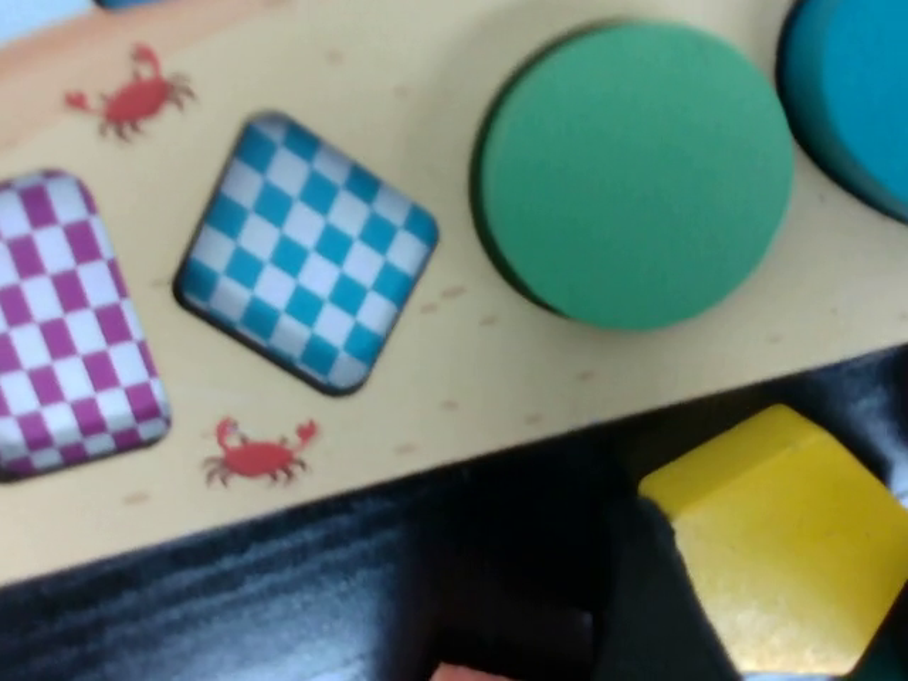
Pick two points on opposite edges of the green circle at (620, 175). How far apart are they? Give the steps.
Real span ~ 3.8 cm
Edges: (475, 175), (792, 175)
Span in pixels = 792 - 475 = 317 px
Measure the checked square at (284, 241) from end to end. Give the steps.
Real span ~ 2.7 cm
Edges: (213, 199), (400, 311)
Span in pixels = sqrt((400 - 213)**2 + (311 - 199)**2) = 218 px
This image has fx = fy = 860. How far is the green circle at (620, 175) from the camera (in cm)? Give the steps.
Depth = focal length * real span / span in pixels = 860 * 3.8 / 317 = 10.3 cm
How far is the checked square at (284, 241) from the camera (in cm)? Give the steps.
Depth = focal length * real span / span in pixels = 860 * 2.7 / 218 = 10.7 cm
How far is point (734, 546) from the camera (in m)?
0.111
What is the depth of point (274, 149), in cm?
10.6
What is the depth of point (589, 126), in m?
0.102
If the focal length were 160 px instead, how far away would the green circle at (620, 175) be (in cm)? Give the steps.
Depth = focal length * real span / span in pixels = 160 * 3.8 / 317 = 1.9 cm
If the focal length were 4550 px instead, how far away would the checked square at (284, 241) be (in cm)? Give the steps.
Depth = focal length * real span / span in pixels = 4550 * 2.7 / 218 = 56.4 cm
